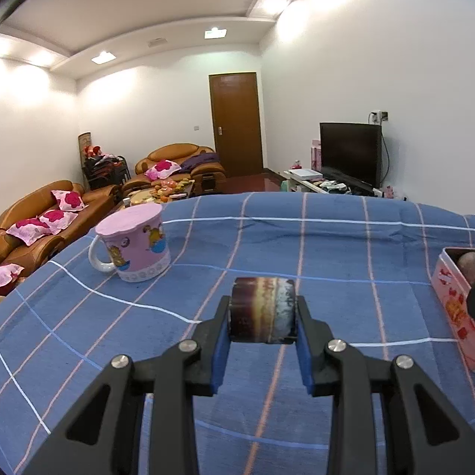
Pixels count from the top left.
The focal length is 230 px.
In a mirrored copy of the camera image, which side of the TV would the pink cartoon mug appear on: left or right?
right
Which of the short printed cylinder at (x=263, y=315) or the pink cartoon mug could a straight wire from the camera reach only using the longer length?
the pink cartoon mug
Shifting the TV which way, right or left in the camera view, would widen the horizontal gap between it and the short printed cylinder at (x=263, y=315)?
right
After a horizontal flip (left swapped with right), which half of the image would the pink cartoon mug be in, right or left?
right
